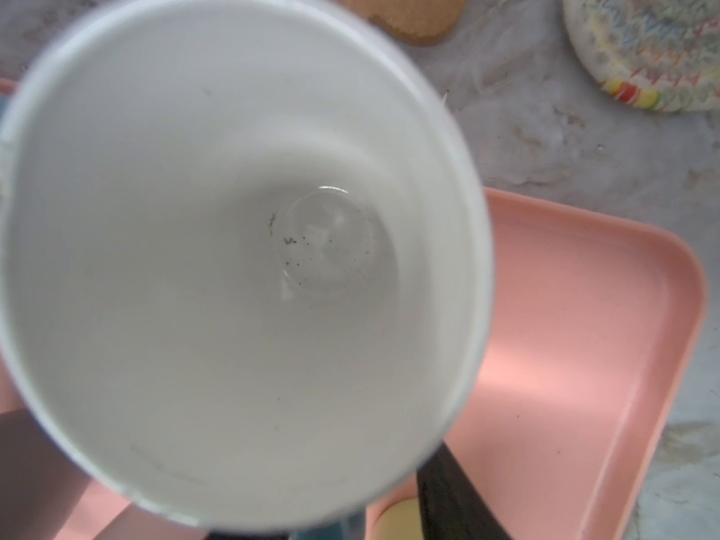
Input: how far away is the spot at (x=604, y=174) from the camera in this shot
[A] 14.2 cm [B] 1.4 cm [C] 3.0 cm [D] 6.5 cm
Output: [A]
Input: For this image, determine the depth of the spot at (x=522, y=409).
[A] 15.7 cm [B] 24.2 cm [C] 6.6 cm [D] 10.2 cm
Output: [A]
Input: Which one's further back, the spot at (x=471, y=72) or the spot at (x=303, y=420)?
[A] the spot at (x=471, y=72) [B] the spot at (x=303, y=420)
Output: [A]
